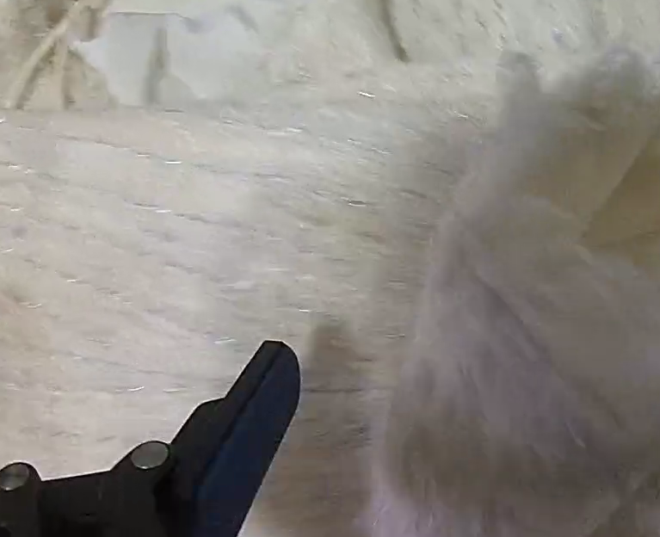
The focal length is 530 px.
From the lens, the point at (392, 201) is about 5.8 inches away.
Of the pair the point at (100, 371) and the point at (328, 423), the one farther out is the point at (100, 371).
The distance from the camera to the point at (218, 325) is 6.1 inches.
As the crow flies, the point at (218, 325) to the point at (189, 320) is 0.4 inches.
